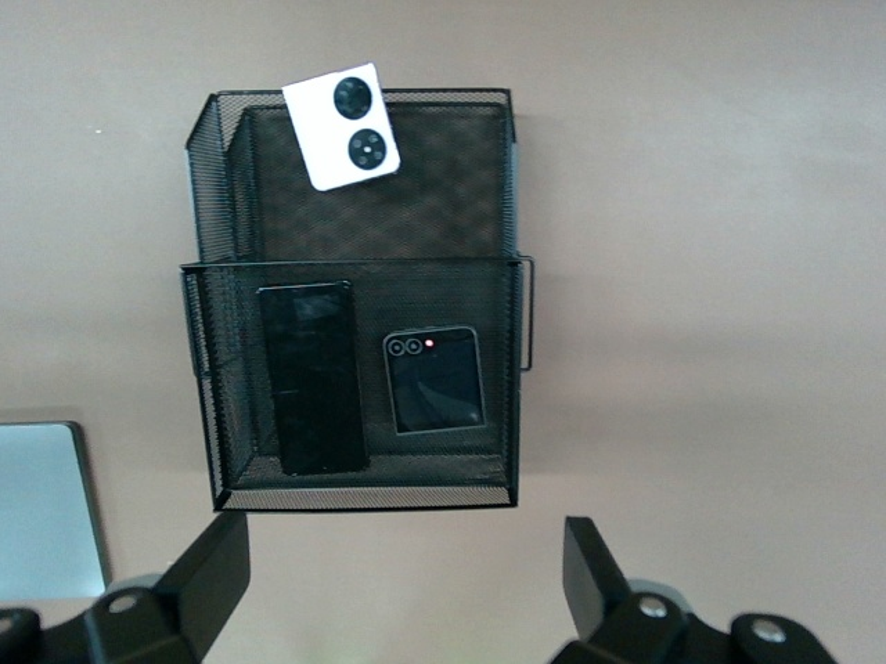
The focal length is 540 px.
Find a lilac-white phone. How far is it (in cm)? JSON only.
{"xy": [342, 125], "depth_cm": 42.2}
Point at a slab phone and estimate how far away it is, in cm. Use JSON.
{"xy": [312, 376], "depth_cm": 41.4}
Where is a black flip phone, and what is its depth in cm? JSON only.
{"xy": [434, 381], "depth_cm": 41.5}
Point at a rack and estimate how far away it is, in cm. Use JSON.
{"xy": [519, 318], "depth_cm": 41.3}
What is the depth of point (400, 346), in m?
0.409
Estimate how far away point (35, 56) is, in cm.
49.1
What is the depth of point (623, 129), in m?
0.507
